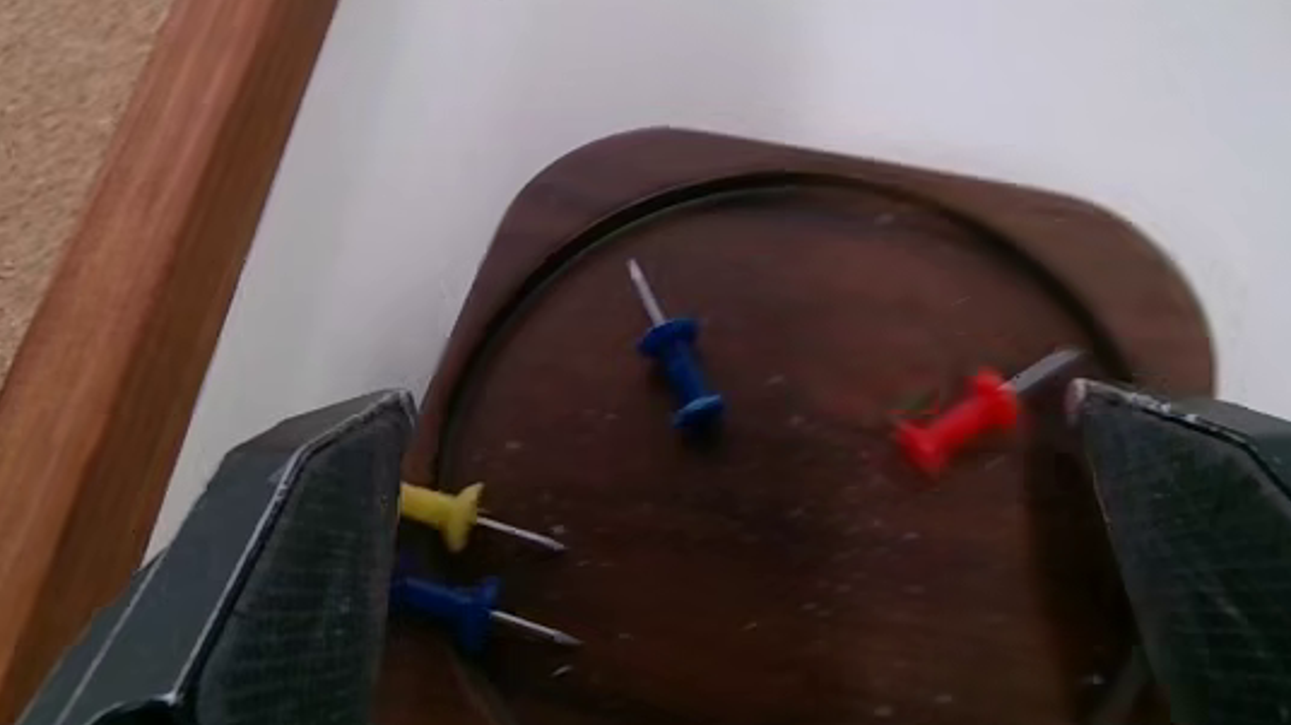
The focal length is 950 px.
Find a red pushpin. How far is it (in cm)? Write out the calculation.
Location: (993, 410)
Opposite edges: (909, 456), (1070, 349)
Size in the image = sqrt((1070 - 909)^2 + (456 - 349)^2) = 193 px
Actual size ≈ 2.6 cm
Distance from the camera = focal length * actual size / size in the image = 950 * 2.6 / 193 = 12.8 cm
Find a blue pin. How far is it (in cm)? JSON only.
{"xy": [670, 338], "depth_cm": 13.2}
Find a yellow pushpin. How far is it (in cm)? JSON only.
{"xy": [451, 514], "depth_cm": 12.2}
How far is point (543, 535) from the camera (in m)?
0.124
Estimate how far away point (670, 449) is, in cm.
12.7
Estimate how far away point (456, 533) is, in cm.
12.2
